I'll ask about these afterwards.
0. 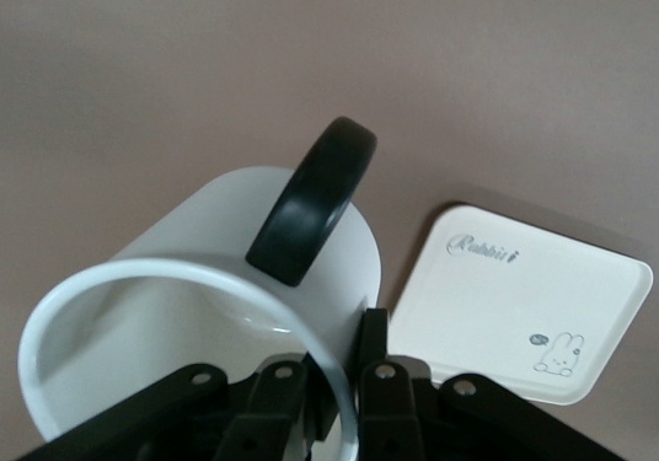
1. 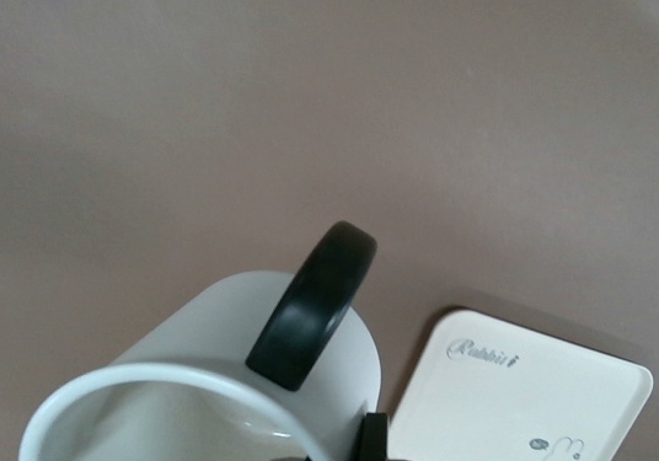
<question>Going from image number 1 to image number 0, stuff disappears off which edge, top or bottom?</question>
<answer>top</answer>
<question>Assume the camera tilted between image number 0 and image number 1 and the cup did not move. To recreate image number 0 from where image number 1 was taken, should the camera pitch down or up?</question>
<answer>down</answer>
